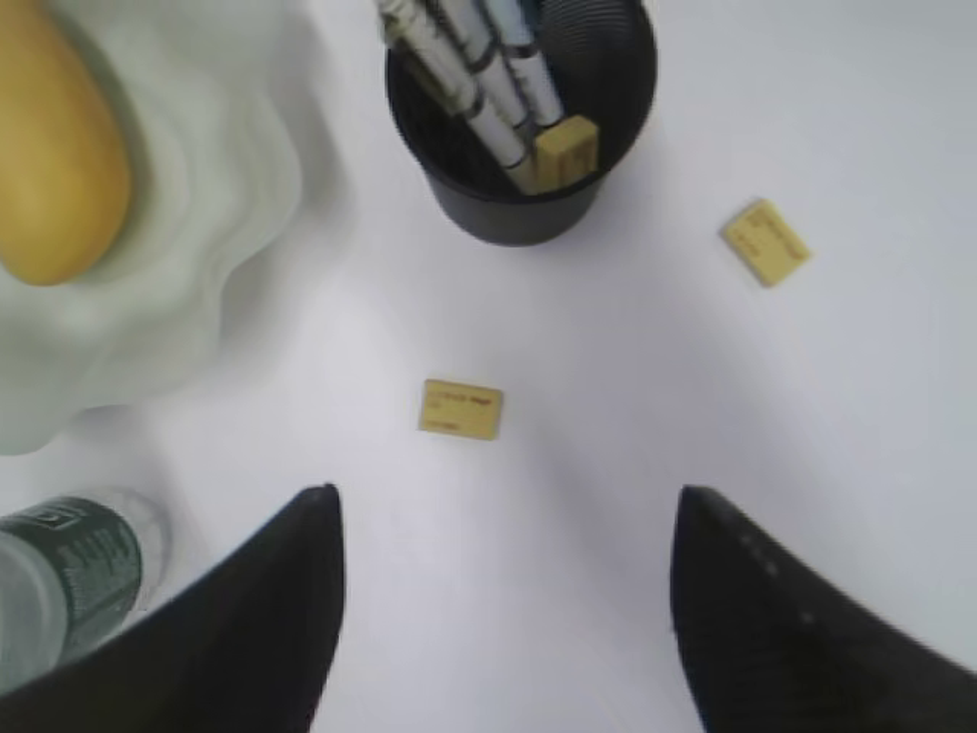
### how wide the small tan rectangular eraser at pixel <463, 411> is? (in centimetres)
2.0 centimetres

### checking depth order, the small tan rectangular eraser at pixel <463, 411> or the bottle at pixel <83, 556> nearer the camera?
the bottle

### What's the end-to-end length of the small tan rectangular eraser at pixel <463, 411>? (in centimetres)
3.2 centimetres

### I need the actual distance from the bottle at pixel <83, 556> to the mango at pixel <66, 171>, not the on-screen one. (in centimetres)
13.8 centimetres

### Judging from the image, how far is the small tan rectangular eraser at pixel <463, 411> from the pen holder at pixel <596, 41>? (in centimetres)
15.0 centimetres

